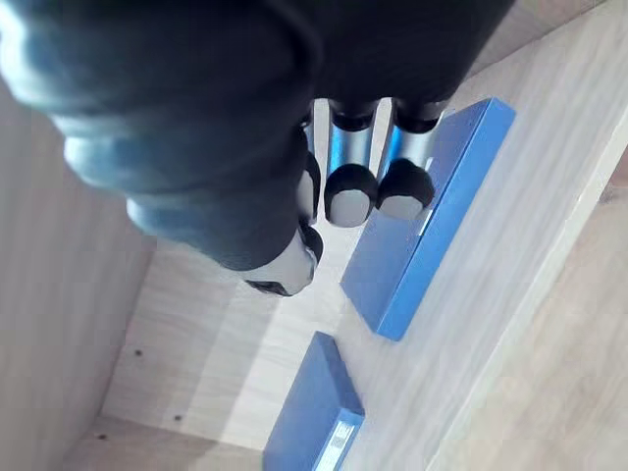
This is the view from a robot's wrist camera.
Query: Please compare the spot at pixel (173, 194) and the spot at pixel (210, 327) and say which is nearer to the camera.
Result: the spot at pixel (173, 194)
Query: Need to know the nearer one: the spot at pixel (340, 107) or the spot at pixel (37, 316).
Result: the spot at pixel (340, 107)
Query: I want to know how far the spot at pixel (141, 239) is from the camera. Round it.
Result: 0.44 m
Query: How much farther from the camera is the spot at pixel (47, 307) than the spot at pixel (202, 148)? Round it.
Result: 0.22 m
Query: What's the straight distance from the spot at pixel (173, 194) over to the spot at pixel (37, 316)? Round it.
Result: 0.31 m
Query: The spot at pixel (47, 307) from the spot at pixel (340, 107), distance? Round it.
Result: 0.33 m
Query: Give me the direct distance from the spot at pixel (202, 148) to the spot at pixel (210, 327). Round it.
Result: 0.55 m
